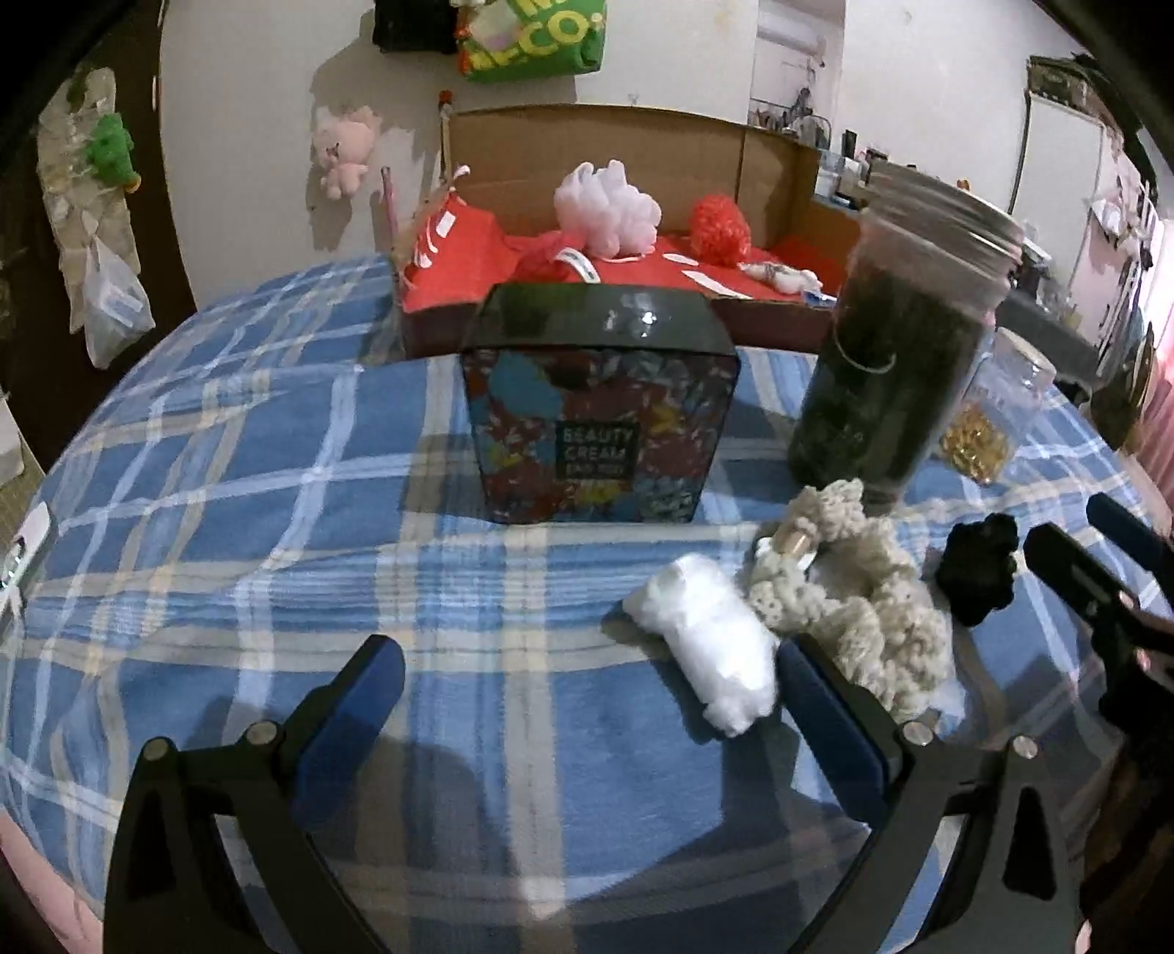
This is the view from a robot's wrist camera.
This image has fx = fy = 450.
In centimeters, what is the displacement from the camera's optical center to the small white plush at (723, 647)? Use the axes x right, y down, z forward. (3.2, 3.3, 10.0)
Using the camera axes x right, y down, z forward, what are the x, y, z coordinates of the red pouf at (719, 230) in centimeters? (11.3, -24.1, 32.3)
